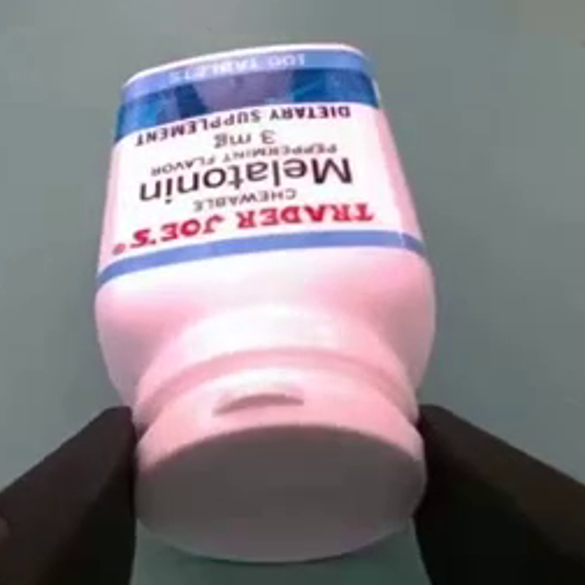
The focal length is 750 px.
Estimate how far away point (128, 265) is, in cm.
10.4
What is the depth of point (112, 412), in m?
0.104
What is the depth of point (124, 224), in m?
0.110
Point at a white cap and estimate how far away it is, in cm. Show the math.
Pixel: (282, 451)
Endpoints: (138, 465), (423, 465)
Size in the image = 423 - 138 = 285 px
True size ≈ 3.4 cm
Distance = focal length · true size / size in the image = 750 · 3.4 / 285 = 8.9 cm
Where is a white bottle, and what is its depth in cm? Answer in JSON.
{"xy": [268, 284], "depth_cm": 9.9}
